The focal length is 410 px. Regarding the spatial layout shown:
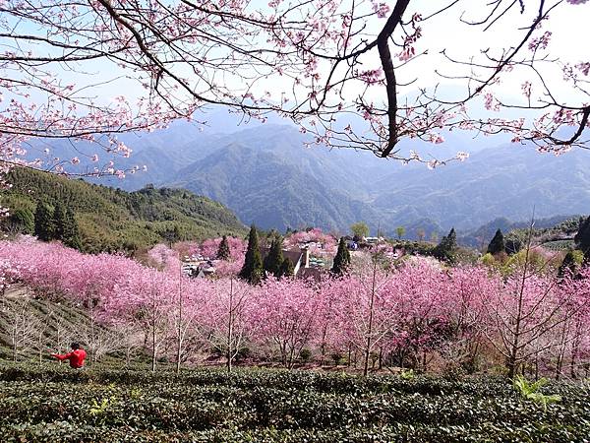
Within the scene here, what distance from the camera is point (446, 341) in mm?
15383

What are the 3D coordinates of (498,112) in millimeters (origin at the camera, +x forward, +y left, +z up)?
(3938, -1963, 1051)

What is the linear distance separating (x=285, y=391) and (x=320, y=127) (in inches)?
230

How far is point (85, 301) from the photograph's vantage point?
90.7 feet

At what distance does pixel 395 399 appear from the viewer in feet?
22.6

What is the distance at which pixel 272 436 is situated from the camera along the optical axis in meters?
5.04

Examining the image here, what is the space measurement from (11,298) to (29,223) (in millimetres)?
21663

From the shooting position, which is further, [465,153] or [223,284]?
[223,284]

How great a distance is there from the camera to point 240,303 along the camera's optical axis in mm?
17312

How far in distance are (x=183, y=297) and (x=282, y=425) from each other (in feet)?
51.8

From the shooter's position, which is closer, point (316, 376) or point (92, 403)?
point (92, 403)

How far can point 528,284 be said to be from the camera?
52.6 feet

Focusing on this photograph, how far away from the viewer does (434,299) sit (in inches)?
645

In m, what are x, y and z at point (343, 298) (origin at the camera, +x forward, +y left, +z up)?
(18.53, -2.21, -3.51)

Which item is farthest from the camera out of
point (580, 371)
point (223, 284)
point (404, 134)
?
point (223, 284)

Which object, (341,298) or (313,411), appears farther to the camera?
(341,298)

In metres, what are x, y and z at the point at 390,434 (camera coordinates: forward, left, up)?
(4.88, -1.15, -2.55)

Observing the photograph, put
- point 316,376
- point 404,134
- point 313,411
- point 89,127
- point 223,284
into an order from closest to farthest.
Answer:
point 404,134 < point 89,127 < point 313,411 < point 316,376 < point 223,284

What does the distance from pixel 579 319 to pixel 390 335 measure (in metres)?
6.53

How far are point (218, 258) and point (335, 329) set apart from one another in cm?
3051

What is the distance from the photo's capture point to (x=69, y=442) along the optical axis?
4.93 m

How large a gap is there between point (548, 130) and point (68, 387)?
930 centimetres

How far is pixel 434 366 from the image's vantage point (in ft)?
51.7
